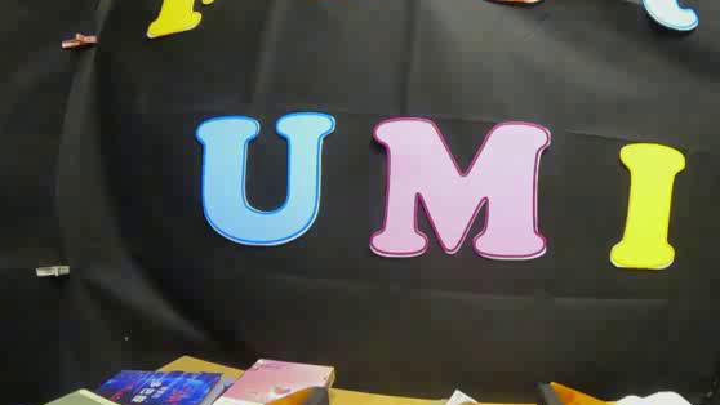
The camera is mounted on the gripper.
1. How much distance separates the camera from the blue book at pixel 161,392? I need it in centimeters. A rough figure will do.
67
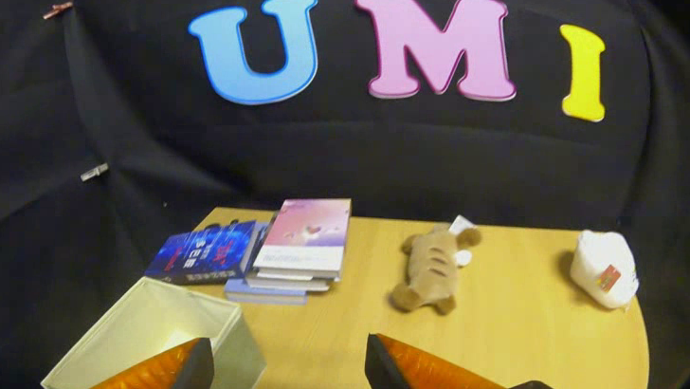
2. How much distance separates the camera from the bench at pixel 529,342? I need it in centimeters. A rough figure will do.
41
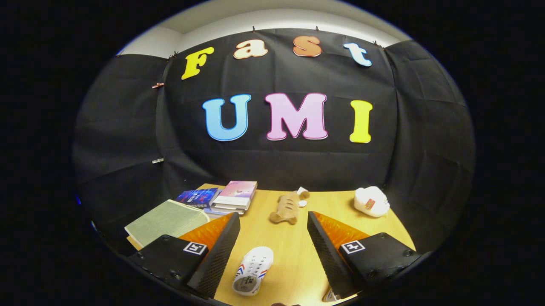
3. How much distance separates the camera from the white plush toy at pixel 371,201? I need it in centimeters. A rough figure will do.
44
